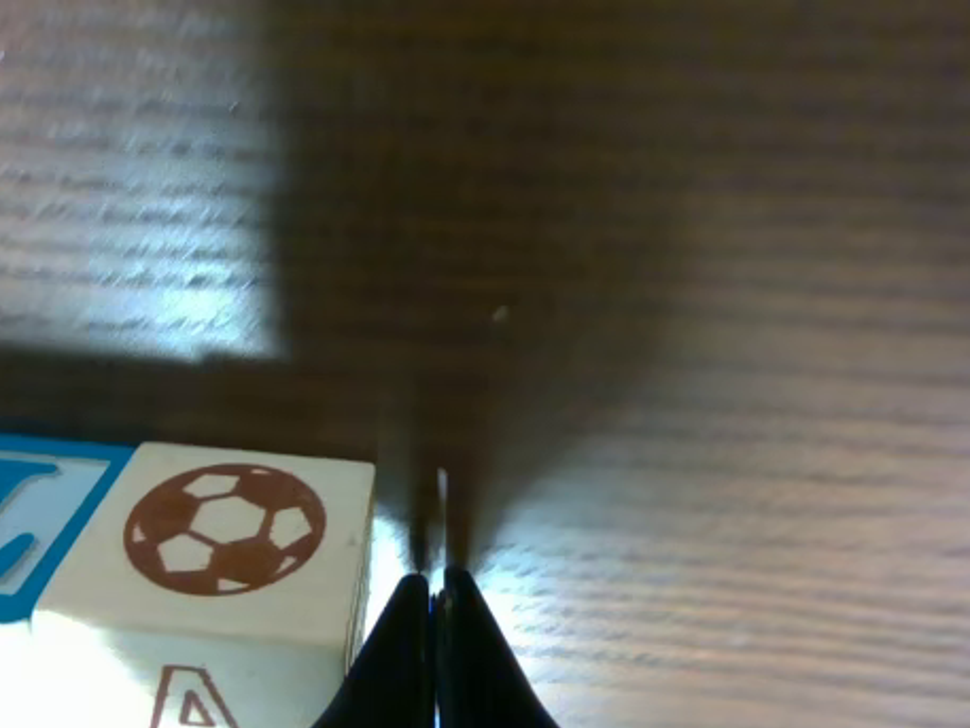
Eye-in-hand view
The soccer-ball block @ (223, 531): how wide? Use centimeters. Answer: 2.2 centimeters
